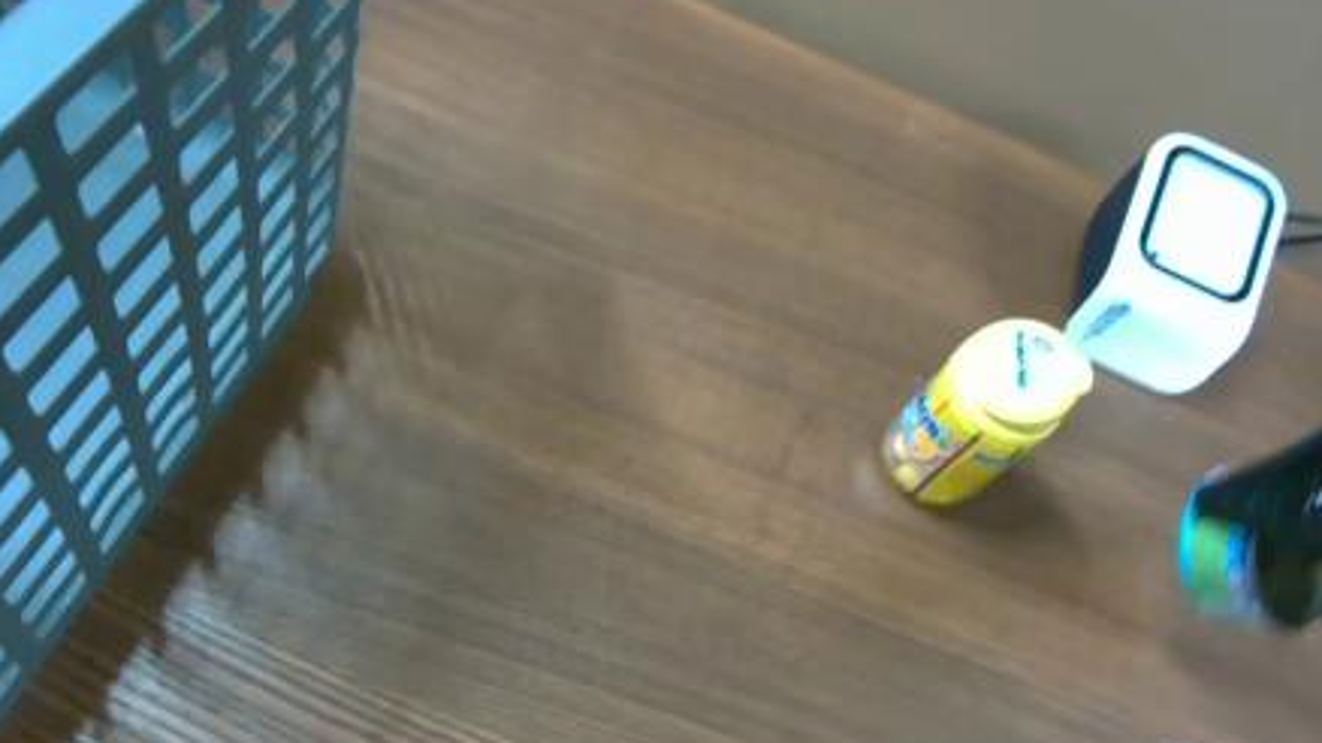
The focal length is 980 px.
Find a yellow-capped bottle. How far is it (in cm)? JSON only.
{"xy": [988, 409], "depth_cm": 43.1}
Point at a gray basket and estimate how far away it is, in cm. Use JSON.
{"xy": [16, 98], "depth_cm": 17.9}
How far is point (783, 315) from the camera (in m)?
0.551
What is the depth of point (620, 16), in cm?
63.8
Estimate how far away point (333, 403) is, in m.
0.462
